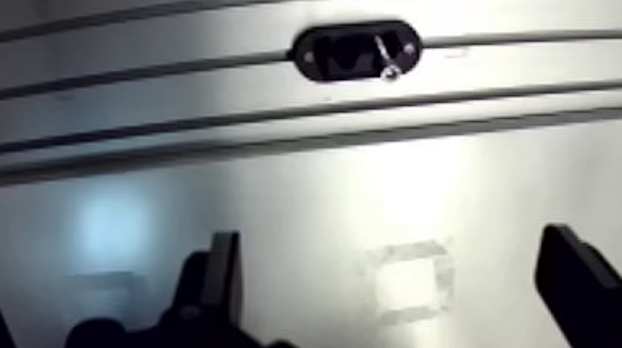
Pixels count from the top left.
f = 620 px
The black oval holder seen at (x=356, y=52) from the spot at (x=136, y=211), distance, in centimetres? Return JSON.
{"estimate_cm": 23.7}
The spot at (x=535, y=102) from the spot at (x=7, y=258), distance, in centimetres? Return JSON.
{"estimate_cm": 51.7}
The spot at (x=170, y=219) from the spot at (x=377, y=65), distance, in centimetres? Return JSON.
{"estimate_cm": 22.7}
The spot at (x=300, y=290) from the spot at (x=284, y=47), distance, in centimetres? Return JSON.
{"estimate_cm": 23.8}
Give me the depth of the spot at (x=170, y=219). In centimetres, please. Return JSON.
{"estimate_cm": 54.1}
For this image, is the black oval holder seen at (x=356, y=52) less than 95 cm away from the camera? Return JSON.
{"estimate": true}
